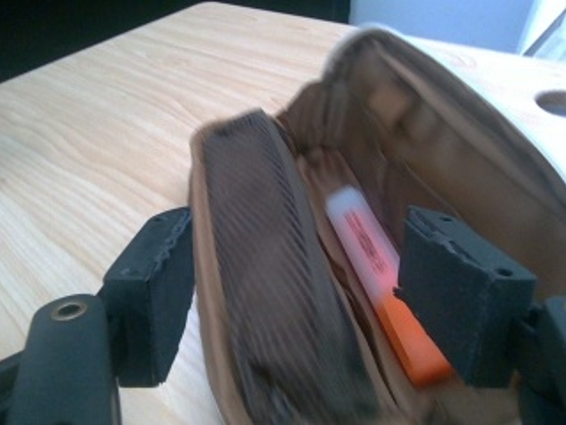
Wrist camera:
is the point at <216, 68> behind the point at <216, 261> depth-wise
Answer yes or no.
yes
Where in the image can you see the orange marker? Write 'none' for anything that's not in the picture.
<375, 266>
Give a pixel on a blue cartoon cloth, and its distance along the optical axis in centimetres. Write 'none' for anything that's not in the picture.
none
